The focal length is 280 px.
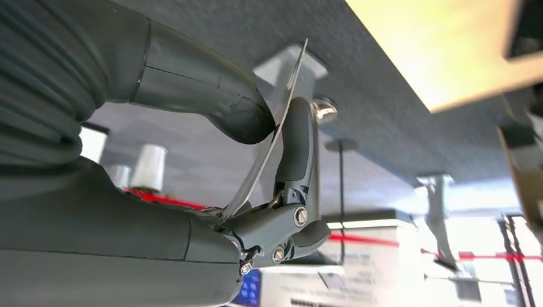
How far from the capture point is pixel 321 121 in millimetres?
2195
